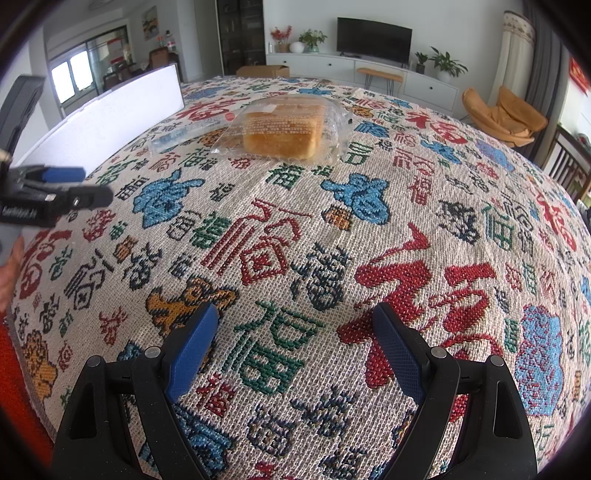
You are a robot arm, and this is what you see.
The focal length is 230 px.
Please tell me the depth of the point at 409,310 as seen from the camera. 11.5 cm
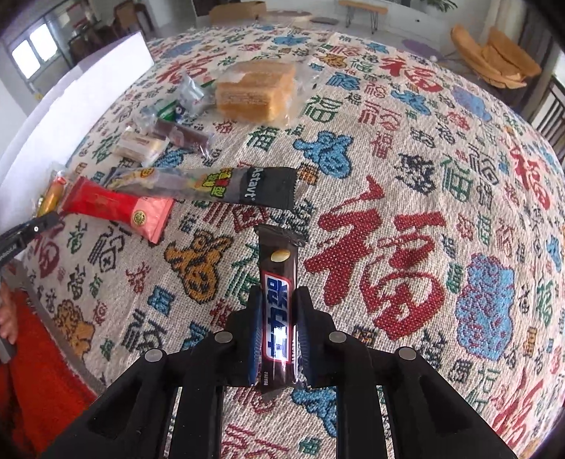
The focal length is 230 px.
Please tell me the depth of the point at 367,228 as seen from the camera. 17.7 cm
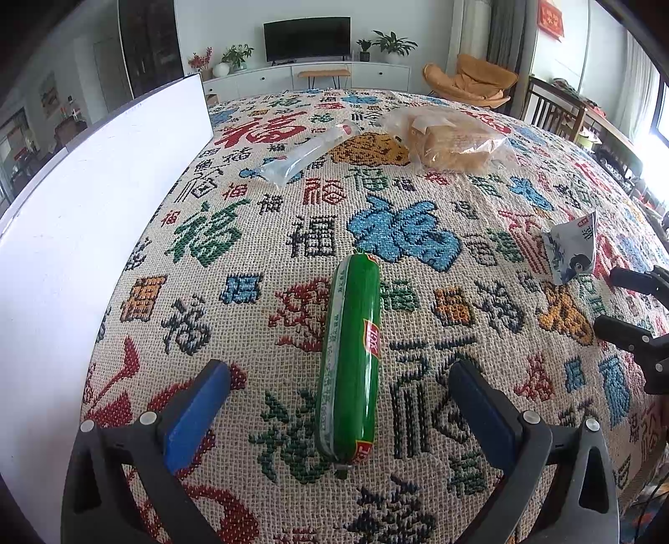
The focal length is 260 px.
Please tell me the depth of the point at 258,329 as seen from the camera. 12.3 cm
